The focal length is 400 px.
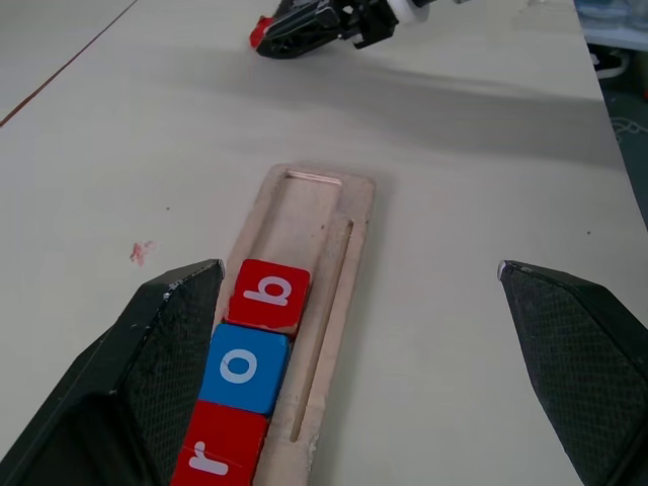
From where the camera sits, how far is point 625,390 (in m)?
0.06

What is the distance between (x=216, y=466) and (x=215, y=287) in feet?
0.24

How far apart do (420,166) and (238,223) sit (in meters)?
0.11

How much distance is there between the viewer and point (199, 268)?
3.55 inches

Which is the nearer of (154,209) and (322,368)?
(322,368)

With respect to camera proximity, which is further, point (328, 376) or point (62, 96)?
point (62, 96)

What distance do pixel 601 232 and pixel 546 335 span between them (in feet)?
0.51

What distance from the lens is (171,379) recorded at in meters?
0.07

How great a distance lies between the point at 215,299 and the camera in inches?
3.89

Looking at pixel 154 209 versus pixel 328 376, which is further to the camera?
pixel 154 209

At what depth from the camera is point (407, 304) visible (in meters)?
0.18

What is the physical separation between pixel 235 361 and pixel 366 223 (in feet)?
0.30

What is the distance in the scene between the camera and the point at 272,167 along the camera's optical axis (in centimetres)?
22.5

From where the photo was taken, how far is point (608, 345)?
6.4 centimetres

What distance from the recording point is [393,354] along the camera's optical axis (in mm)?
170

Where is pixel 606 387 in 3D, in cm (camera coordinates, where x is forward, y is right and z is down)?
(6.5, 4.7, 2.4)

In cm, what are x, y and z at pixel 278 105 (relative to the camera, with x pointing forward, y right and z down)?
(26.1, -2.9, -9.1)

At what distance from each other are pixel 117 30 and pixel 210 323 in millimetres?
326

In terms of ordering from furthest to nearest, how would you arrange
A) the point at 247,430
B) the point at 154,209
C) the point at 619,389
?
the point at 154,209
the point at 247,430
the point at 619,389

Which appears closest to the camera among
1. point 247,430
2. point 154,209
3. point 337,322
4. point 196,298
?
point 196,298

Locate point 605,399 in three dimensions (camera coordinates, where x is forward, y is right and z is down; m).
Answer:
(0.065, 0.047, 0.026)

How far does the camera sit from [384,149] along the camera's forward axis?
0.24 metres

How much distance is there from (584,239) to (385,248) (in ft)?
0.34
